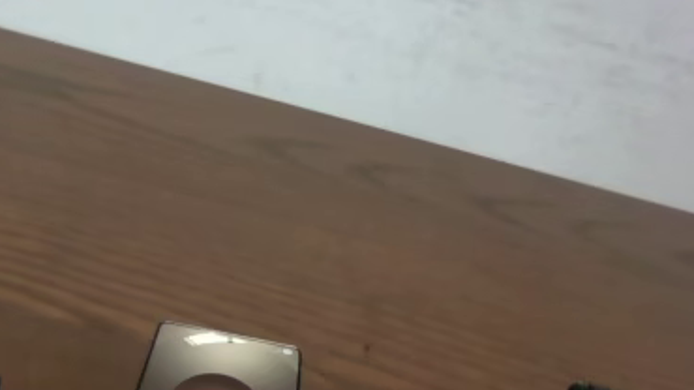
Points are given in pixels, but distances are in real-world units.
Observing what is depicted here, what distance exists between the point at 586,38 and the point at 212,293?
17.07 inches

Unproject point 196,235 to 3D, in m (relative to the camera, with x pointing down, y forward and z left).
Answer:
(0.027, 0.396, 0.100)

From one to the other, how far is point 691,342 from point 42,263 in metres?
0.449

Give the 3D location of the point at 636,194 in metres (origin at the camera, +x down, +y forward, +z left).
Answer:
(-0.001, 0.672, -0.306)

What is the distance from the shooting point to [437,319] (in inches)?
15.61

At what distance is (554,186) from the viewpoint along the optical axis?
632 mm

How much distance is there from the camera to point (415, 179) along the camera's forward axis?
0.559 meters

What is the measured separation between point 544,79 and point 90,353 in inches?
19.18

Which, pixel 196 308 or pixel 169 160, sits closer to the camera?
pixel 196 308

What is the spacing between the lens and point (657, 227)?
2.037ft

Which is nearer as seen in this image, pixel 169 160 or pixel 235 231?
pixel 235 231

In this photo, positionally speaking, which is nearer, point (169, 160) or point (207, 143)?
point (169, 160)

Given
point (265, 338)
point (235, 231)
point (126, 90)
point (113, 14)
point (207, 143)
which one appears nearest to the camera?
point (265, 338)

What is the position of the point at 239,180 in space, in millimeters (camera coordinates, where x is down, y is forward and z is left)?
(-11, 468, 84)

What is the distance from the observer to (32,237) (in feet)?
1.143

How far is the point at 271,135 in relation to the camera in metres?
0.545

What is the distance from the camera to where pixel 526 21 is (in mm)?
582

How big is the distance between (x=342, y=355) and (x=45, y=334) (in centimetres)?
15.8

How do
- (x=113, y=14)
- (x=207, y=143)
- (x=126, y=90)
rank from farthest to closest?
(x=113, y=14)
(x=126, y=90)
(x=207, y=143)

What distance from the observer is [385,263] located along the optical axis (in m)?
0.432

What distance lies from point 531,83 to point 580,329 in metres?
0.269

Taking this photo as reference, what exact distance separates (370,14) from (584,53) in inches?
8.13

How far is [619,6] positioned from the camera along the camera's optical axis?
57.5 cm
